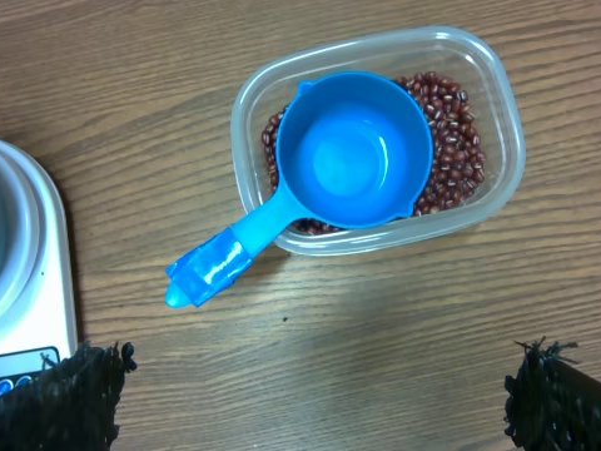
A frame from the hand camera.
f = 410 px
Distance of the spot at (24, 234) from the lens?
~10.9 in
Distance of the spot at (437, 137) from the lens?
~10.0 in
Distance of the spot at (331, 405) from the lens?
~11.1 in
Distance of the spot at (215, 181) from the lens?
~12.1 in
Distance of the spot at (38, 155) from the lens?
~12.7 in
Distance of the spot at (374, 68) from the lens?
~9.5 in
